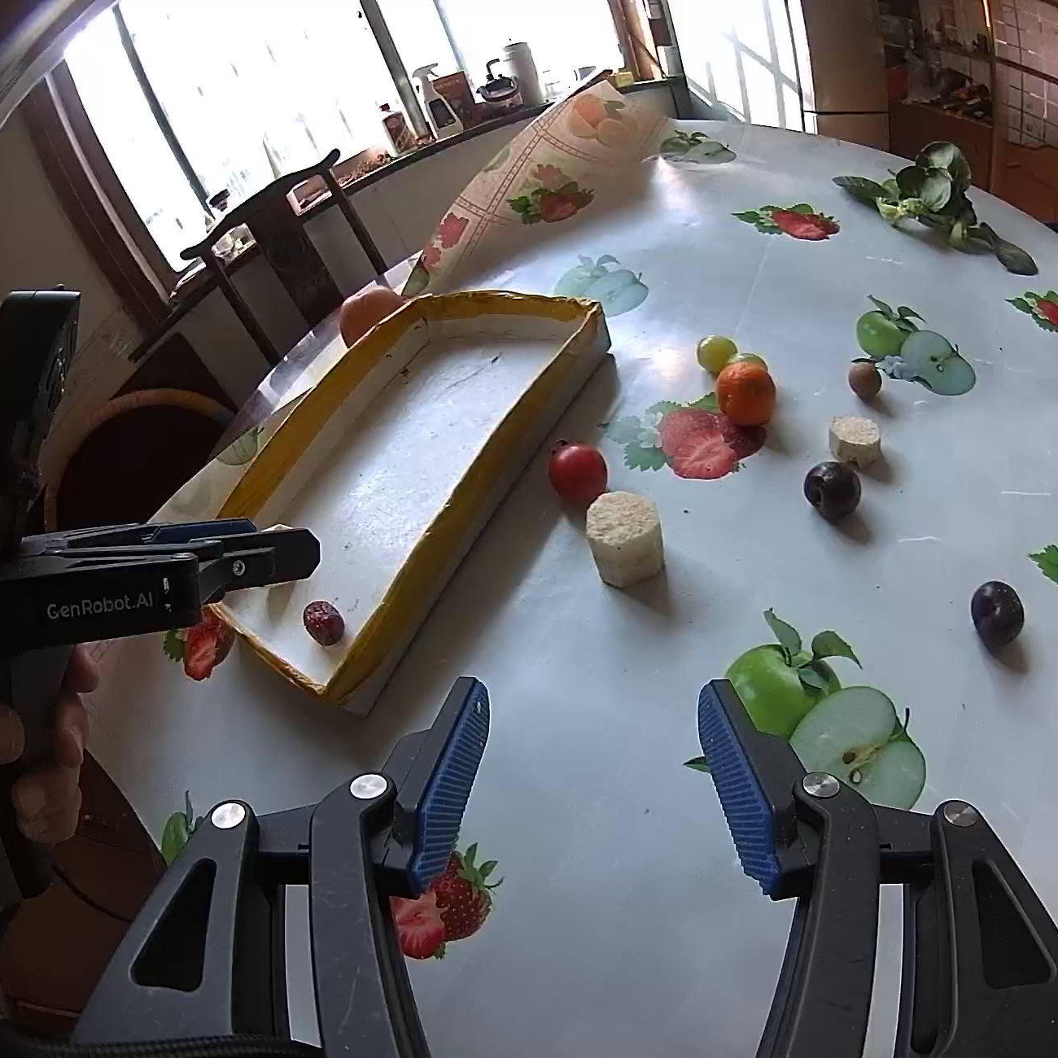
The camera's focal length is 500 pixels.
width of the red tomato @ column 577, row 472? Roughly 3.0 cm.
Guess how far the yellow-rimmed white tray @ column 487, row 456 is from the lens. Estimated at 24.7 cm.
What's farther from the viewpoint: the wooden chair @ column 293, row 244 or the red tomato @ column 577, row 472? Farther: the wooden chair
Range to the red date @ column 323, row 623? Roughly 23.4 cm.
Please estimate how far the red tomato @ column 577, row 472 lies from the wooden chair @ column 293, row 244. roughly 119.7 cm
